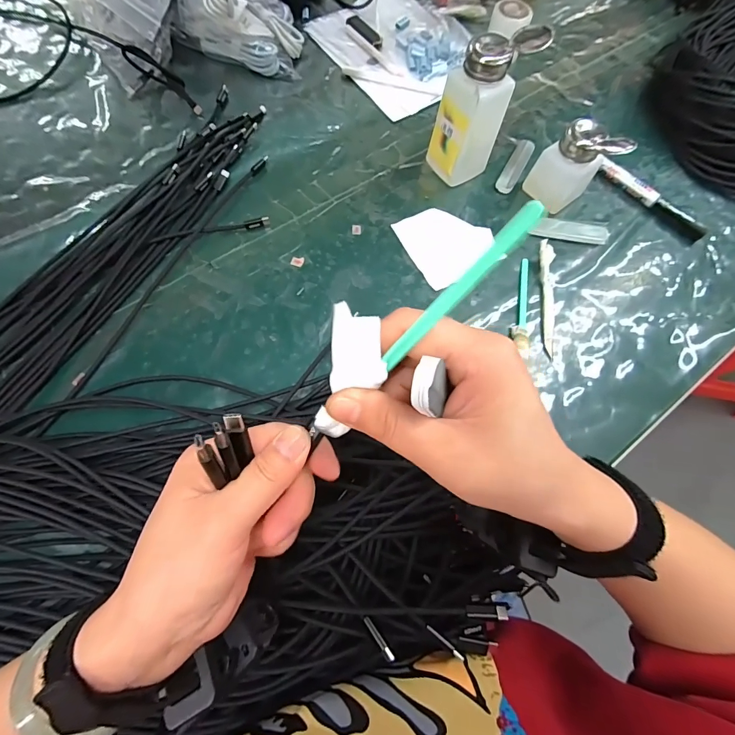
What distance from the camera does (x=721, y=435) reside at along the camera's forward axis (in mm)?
1193

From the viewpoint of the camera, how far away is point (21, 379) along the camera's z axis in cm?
32.9

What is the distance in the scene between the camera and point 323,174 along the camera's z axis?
1.408 feet

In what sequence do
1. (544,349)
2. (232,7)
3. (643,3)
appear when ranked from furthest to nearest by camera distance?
(643,3)
(232,7)
(544,349)

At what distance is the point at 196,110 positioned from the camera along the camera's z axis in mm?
452

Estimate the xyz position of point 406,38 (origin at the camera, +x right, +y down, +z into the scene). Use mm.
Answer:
(53, -448, 507)

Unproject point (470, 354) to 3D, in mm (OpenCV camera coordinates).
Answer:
(38, -5, 139)

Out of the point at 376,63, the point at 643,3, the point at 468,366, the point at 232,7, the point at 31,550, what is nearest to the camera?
the point at 468,366

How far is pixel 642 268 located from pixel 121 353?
21.29 inches

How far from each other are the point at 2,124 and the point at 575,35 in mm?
760

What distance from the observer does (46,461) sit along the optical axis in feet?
0.952

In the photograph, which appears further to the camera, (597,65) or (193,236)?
(597,65)

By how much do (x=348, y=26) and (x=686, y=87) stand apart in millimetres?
446

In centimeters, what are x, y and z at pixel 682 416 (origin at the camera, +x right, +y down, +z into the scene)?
(105.0, 16.5, 124.4)

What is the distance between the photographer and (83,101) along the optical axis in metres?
0.451

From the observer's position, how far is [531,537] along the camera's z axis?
0.689 ft

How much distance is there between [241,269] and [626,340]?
1.290ft

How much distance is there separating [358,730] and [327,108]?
23.17 inches

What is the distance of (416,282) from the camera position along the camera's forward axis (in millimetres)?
384

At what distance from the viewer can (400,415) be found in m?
0.146

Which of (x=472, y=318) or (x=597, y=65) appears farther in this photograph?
(x=597, y=65)

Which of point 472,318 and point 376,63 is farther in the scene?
point 376,63

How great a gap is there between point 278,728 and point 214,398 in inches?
9.10
